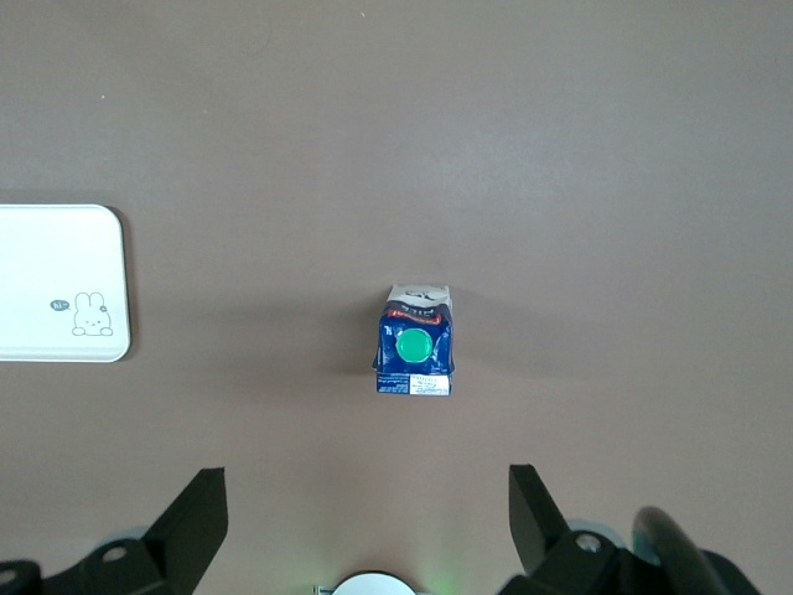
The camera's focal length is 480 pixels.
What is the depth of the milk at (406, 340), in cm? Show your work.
Real span ≈ 7.1 cm
Endpoints: (378, 340), (451, 340)
Span in pixels = 451 − 378 = 73 px
Depth = focal length × real span ÷ span in pixels = 480 × 7.1 ÷ 73 = 46.7 cm
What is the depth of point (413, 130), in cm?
62.3
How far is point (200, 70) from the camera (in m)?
0.624
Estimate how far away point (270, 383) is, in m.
0.687
